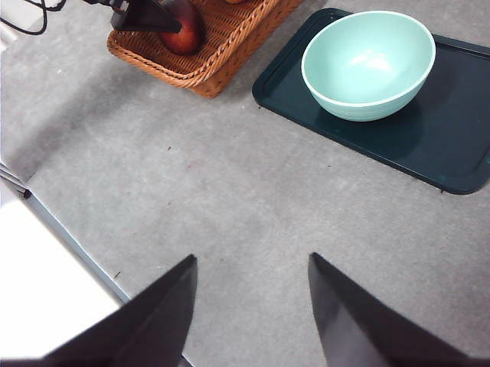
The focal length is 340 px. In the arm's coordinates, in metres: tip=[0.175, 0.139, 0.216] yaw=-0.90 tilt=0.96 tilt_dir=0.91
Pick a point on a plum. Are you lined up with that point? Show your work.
Plum: pixel (185, 31)
Spot straight below the gripper: (328, 339)
Offset right in the image: about -0.132 m
Offset up in the image: about 0.360 m
Image right, in the arm's axes = (cos(yaw), sin(yaw)) = (cos(-0.90), sin(-0.90)) = (0.622, -0.783)
Image up, in the arm's axes = (-sin(yaw), cos(yaw)) = (0.783, 0.622)
Move = offset right * image right + offset up * image up = -0.132 * (0.622, -0.783) + 0.360 * (0.783, 0.622) = (0.200, 0.327) m
New position = tip + move = (0.175, 0.139) + (0.200, 0.327) = (0.375, 0.466) m
Length of the move = sqrt(0.200^2 + 0.327^2) = 0.383 m
Lined up (within 0.02 m)? 0.383 >= 0.02, so no
